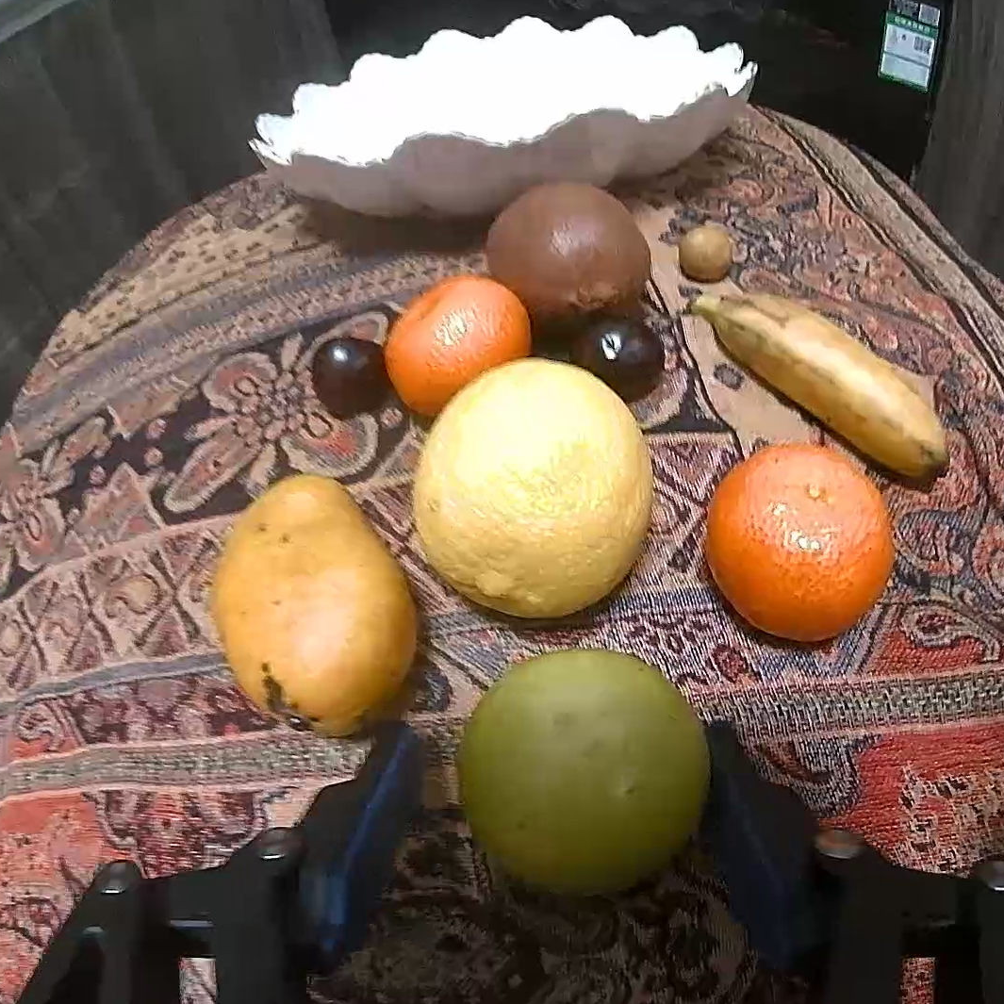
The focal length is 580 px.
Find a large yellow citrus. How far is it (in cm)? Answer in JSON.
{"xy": [532, 488], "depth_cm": 11.1}
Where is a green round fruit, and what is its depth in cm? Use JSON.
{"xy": [583, 769], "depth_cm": 8.8}
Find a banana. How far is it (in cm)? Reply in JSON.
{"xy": [828, 381], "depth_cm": 15.2}
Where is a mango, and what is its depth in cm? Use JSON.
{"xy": [312, 603], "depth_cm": 11.4}
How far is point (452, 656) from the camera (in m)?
0.14
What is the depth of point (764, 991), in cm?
9.8
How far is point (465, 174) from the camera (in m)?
0.19
